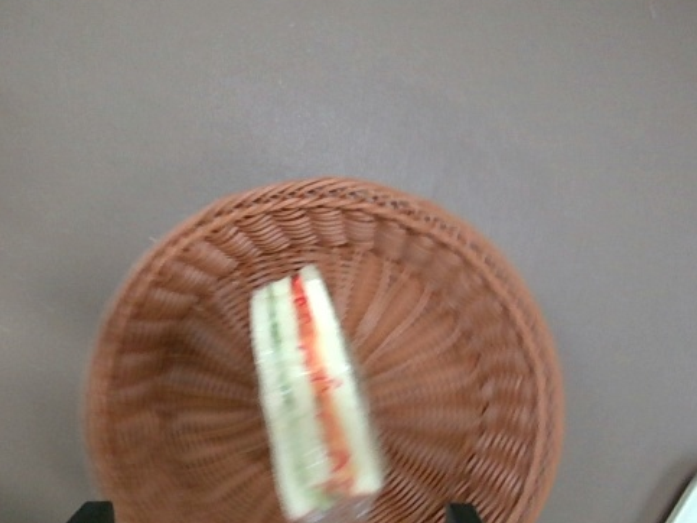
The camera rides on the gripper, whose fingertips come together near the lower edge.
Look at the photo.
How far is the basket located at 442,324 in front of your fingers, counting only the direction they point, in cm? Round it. Approx. 22 cm
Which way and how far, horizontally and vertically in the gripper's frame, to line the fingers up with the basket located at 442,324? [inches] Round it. Right by 4 in and up by 1 in
